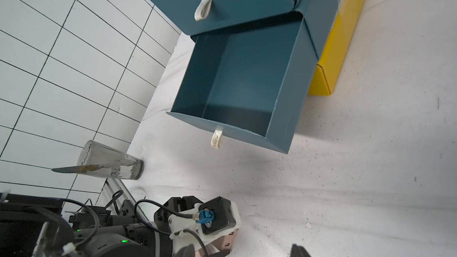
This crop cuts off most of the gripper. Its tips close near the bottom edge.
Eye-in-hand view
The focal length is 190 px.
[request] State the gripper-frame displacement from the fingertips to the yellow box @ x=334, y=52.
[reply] To get to the yellow box @ x=334, y=52: 127 millimetres right, 87 millimetres up and 227 millimetres forward.
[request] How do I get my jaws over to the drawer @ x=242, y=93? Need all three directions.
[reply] The fingertips need to go 2 millimetres left, 34 millimetres up and 229 millimetres forward.
